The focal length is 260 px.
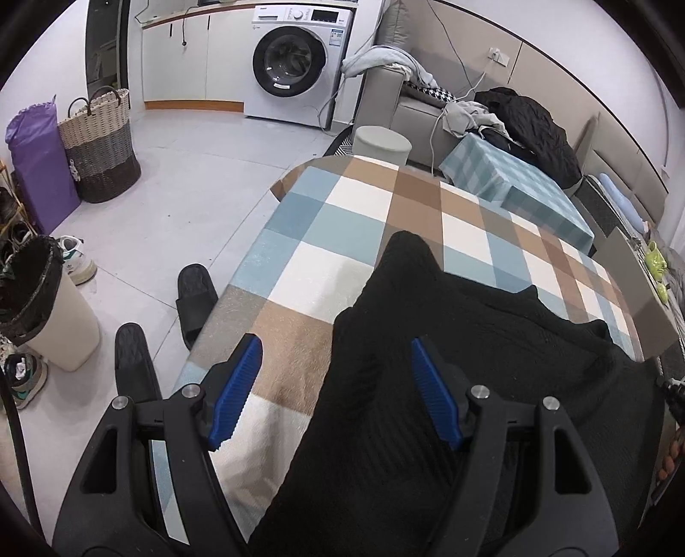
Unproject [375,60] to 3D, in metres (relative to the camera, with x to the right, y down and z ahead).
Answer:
(0.202, -1.015, 0.970)

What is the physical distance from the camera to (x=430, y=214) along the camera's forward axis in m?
0.282

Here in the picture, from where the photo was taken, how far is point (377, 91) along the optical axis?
43.39 inches

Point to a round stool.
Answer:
(380, 143)

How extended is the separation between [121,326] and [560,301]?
2.983 feet

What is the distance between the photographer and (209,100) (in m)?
1.528

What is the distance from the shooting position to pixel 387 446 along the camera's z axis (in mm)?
116

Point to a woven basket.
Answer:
(100,145)

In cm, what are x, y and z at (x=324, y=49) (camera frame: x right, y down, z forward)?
(-4.9, -121.1, 107.0)

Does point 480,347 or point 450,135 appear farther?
point 450,135

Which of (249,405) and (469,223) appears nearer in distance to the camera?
(249,405)

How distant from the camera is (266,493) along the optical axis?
101mm

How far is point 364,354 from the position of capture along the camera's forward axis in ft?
0.492

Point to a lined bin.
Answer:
(43, 300)

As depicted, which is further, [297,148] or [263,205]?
[297,148]

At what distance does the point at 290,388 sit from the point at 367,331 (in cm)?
5.9

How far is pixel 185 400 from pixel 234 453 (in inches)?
3.06

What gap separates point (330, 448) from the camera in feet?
0.375

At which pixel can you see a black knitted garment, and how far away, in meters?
(471, 342), 0.171 meters

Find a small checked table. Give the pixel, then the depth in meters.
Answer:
[513,184], 0.713 meters

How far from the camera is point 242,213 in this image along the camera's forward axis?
0.931 m

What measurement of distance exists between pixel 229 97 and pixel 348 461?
81.12 inches
